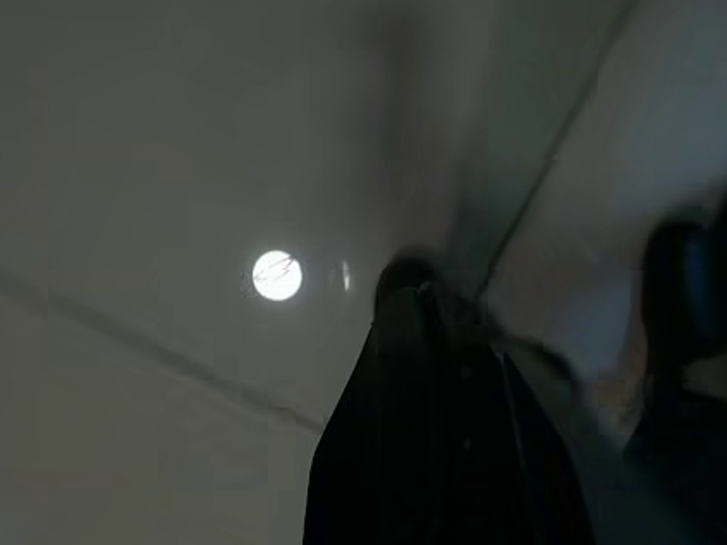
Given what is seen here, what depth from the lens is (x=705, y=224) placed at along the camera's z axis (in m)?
0.638

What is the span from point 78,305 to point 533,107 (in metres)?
0.446

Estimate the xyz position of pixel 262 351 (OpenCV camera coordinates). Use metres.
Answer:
(-0.091, 0.071, 0.648)

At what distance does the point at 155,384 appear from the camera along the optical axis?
2.123 ft

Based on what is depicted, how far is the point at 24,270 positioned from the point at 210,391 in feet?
0.639

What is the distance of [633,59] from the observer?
2.049 feet

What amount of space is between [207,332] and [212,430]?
0.299ft

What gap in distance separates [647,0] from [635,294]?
0.269 metres

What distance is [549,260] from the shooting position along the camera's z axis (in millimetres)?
645

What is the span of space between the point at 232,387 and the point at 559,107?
39.2 cm

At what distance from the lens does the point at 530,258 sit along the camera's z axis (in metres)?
0.644

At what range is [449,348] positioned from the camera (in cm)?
8.2

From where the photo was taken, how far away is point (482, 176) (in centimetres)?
63.6

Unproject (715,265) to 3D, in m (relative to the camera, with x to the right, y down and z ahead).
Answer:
(0.332, -0.007, 0.648)

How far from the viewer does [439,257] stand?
0.632 metres

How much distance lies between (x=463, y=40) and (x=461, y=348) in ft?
1.920

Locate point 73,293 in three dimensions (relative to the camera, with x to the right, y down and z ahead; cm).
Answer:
(-25.6, 1.8, 63.4)

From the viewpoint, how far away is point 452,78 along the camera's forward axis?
62.2 centimetres
